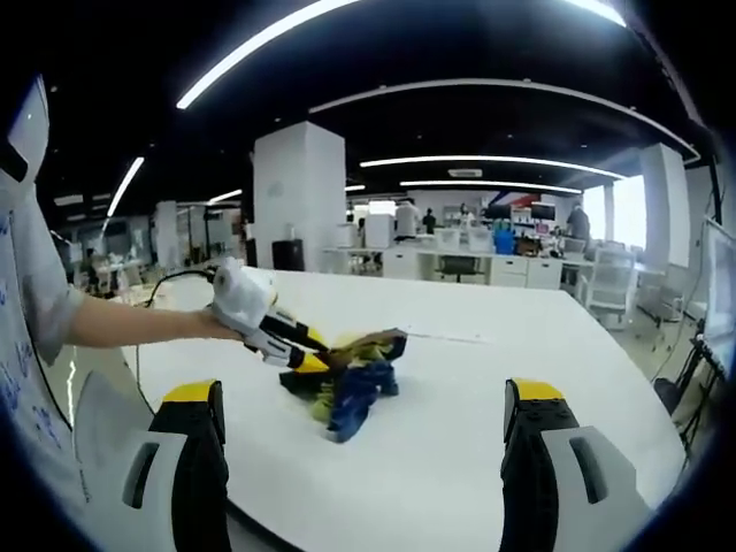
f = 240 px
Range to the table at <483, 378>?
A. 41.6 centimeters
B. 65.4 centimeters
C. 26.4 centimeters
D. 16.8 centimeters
A. 41.6 centimeters
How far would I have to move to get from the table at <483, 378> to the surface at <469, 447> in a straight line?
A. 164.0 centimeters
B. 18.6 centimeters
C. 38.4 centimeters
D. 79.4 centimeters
B. 18.6 centimeters
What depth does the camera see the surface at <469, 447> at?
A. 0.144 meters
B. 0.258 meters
B. 0.258 meters
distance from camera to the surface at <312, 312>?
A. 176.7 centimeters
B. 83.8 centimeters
B. 83.8 centimeters
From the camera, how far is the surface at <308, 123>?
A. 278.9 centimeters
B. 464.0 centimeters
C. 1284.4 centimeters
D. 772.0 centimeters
A. 278.9 centimeters
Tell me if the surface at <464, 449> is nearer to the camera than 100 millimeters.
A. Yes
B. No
B. No
